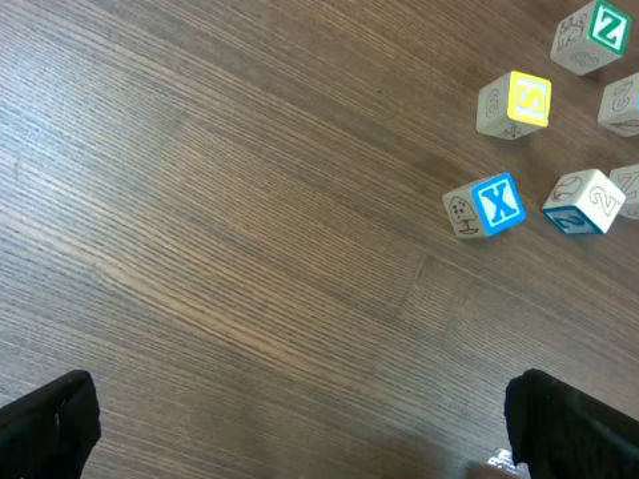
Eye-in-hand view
Sideways direction for the blue-edged cube at (x=485, y=206) to reach alignment with the gripper, in image terms: left.
best vertical move in the frame to get closer to the pale cube at (x=638, y=107): up
Sliding the pale cube at (x=638, y=107) over to the blue-edged cube at (x=485, y=206) would move it in the image in this vertical direction: down.
